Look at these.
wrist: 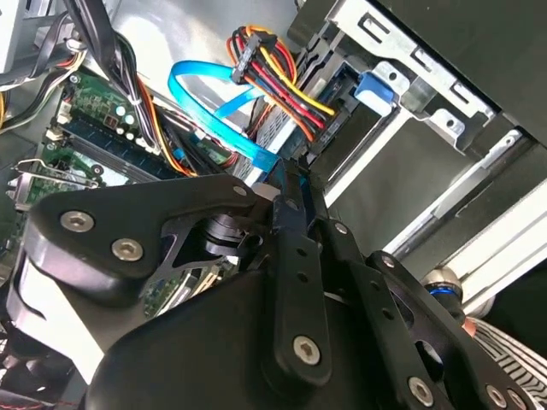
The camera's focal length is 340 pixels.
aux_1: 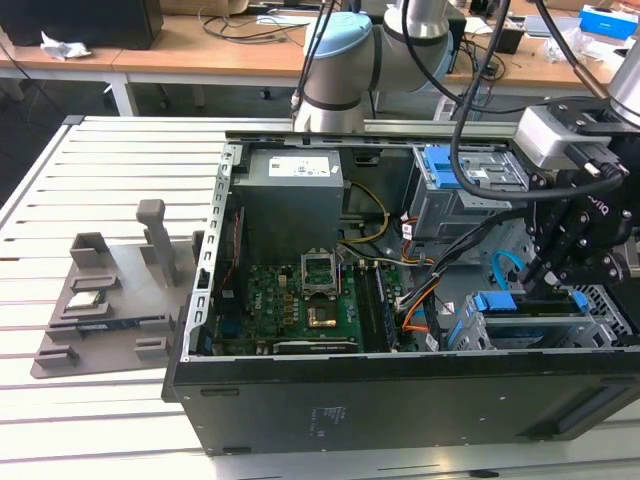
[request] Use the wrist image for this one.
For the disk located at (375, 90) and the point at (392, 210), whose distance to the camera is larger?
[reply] point at (392, 210)
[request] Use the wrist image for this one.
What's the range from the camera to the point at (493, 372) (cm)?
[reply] 8.5
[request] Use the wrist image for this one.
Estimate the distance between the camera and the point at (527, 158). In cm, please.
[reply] 14.4
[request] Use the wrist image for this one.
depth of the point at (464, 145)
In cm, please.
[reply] 15.1
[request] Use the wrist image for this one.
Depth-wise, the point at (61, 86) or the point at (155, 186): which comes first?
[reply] point at (155, 186)
